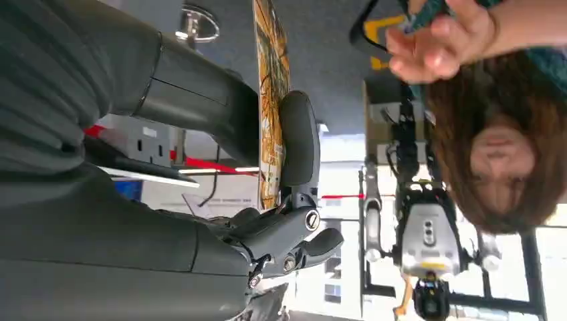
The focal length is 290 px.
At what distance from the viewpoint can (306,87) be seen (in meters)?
2.64

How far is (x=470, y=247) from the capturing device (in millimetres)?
1643

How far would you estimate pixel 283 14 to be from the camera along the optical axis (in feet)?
5.54

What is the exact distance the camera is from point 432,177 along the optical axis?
5.581 ft
